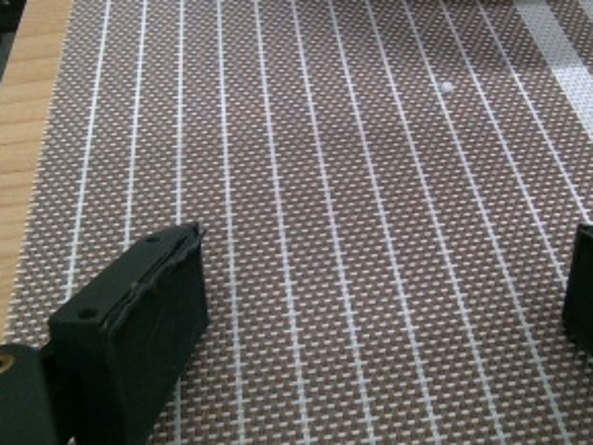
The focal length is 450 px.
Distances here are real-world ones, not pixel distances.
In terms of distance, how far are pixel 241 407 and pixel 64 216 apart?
68 mm

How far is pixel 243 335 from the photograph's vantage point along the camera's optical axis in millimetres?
101

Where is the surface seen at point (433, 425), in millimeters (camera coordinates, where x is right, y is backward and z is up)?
(28, -87, -41)

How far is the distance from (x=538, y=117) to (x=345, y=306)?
0.080 meters

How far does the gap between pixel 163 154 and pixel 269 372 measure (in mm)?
68

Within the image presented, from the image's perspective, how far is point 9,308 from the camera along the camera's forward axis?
0.111m

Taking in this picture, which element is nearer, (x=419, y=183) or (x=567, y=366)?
(x=567, y=366)

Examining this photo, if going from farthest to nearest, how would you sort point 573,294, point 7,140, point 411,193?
point 7,140 → point 411,193 → point 573,294

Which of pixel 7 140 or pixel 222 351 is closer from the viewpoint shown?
pixel 222 351

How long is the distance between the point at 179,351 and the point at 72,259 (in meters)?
0.050

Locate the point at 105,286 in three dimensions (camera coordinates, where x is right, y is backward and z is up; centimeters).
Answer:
(-2.8, -7.0, -1.0)

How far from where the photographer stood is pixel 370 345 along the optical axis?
9.6 centimetres

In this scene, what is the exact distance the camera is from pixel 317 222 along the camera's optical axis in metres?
0.113

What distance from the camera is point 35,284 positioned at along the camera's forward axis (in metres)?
0.113

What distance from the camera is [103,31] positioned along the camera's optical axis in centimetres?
15.7

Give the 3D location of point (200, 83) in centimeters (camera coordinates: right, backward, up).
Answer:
(-2.9, -14.1, 4.3)

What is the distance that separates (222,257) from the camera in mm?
111

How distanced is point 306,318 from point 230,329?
1.7 centimetres

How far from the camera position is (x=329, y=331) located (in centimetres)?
9.9

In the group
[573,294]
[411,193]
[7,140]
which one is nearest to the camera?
[573,294]

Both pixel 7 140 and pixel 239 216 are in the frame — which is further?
pixel 7 140

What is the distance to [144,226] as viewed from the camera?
0.117m
